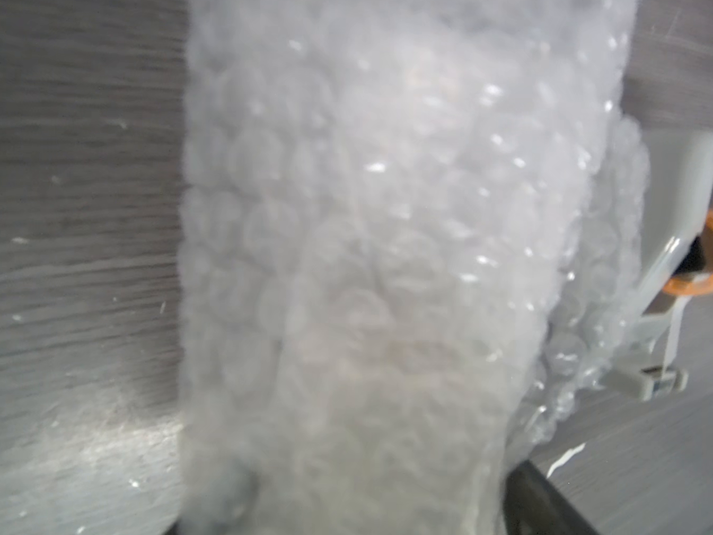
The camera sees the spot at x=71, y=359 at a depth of 10.2 cm.
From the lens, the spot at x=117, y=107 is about 9.6 cm away.
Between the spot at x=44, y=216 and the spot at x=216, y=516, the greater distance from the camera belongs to the spot at x=44, y=216.
